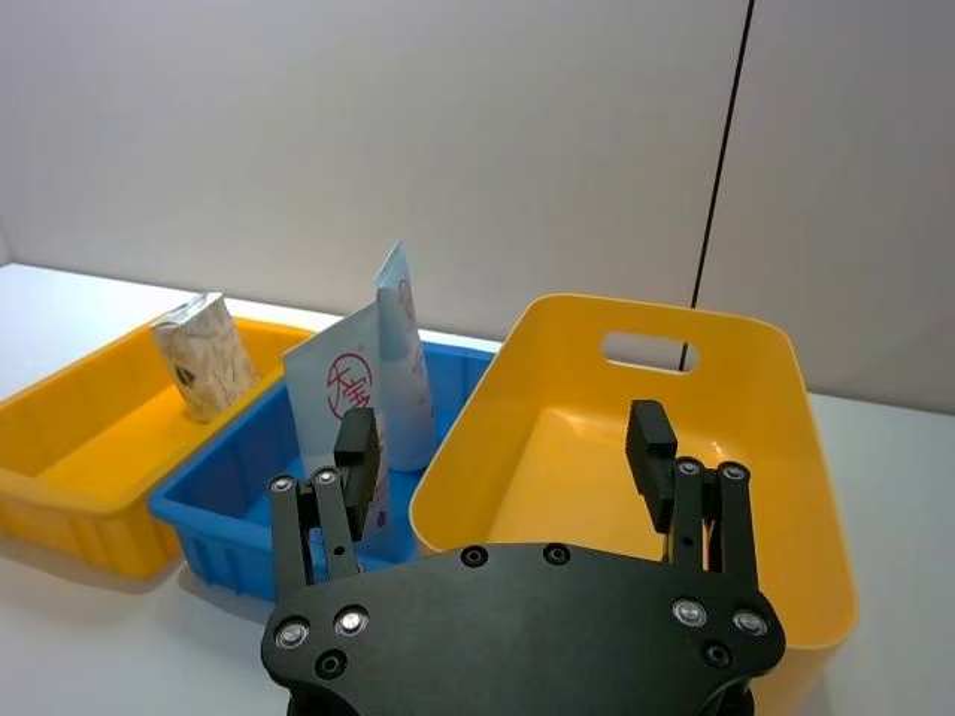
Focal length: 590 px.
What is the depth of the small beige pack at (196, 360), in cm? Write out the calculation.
Real size ~ 6.2 cm
Endpoints: (170, 372), (241, 340)
Size in the image = sqrt((241 - 170)**2 + (372 - 340)**2) = 78 px
Depth = focal length * real size / size in the image = 590 * 6.2 / 78 = 46.9 cm
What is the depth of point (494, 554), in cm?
11.9
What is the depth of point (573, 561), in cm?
11.5
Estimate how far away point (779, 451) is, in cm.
35.7
